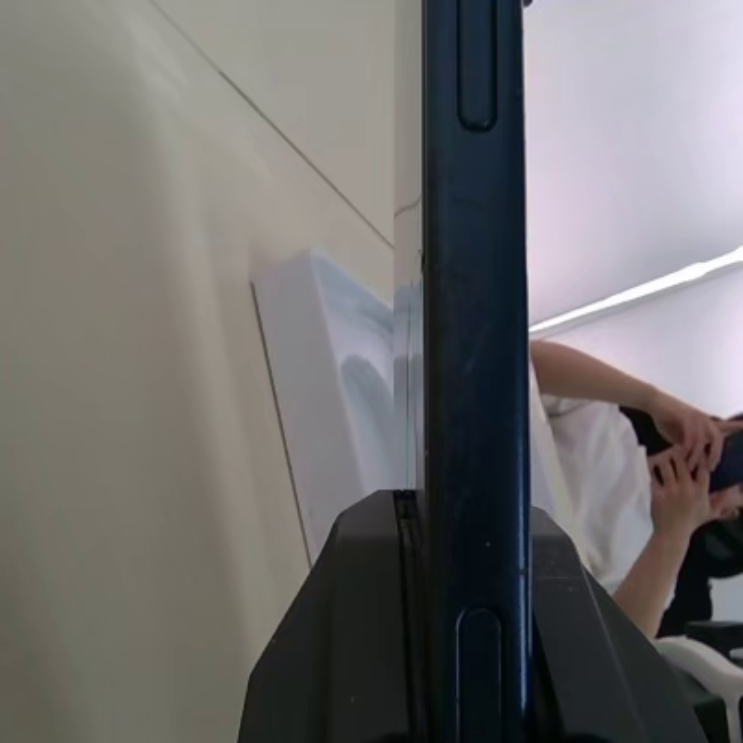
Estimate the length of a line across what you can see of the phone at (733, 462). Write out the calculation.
Real size: about 6.4 cm
Opposite edges: (724, 438), (741, 481)
Size in the image = sqrt((741 - 724)^2 + (481 - 438)^2) = 46 px
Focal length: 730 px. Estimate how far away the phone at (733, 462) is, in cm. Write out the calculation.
Distance = focal length * real size / size in the image = 730 * 6.4 / 46 = 101.6 cm
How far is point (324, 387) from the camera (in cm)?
25.1
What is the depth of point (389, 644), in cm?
6.6
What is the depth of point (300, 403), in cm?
25.2
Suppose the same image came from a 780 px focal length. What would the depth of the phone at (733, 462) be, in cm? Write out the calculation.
Distance = focal length * real size / size in the image = 780 * 6.4 / 46 = 108.5 cm
